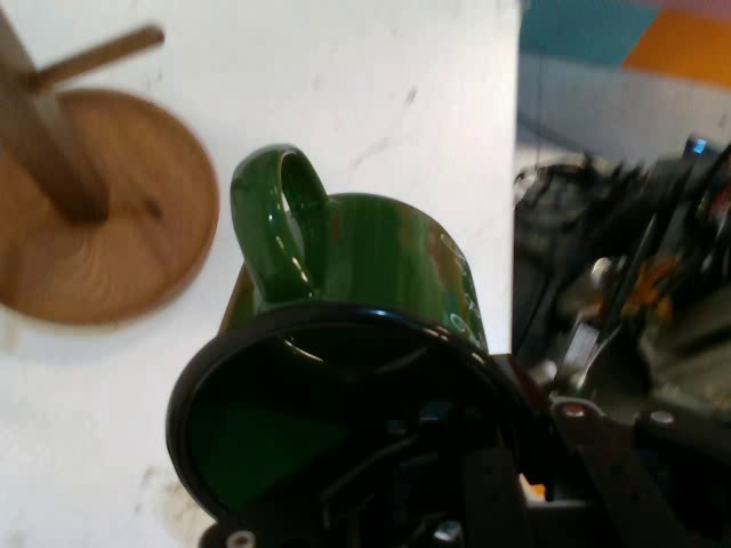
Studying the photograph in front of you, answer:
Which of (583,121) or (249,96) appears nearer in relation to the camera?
(249,96)

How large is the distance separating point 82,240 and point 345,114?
0.578 feet

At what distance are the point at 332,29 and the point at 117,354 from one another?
0.250 m

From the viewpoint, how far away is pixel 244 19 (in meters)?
0.458

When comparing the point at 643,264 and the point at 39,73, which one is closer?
the point at 39,73

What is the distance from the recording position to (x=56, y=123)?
1.046 feet

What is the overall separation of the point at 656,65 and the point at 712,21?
0.381ft

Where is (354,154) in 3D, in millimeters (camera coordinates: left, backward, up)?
(7, -434, 75)

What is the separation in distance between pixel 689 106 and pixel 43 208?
101.1 centimetres

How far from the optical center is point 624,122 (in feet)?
3.558

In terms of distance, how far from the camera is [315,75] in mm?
449

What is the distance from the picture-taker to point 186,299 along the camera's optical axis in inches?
15.61

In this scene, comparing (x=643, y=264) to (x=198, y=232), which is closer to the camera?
(x=198, y=232)

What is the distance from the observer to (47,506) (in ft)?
1.170

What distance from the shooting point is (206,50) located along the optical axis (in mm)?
449

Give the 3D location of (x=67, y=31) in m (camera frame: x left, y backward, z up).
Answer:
(0.191, -0.447, 0.155)

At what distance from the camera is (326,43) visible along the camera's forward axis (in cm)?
45.8
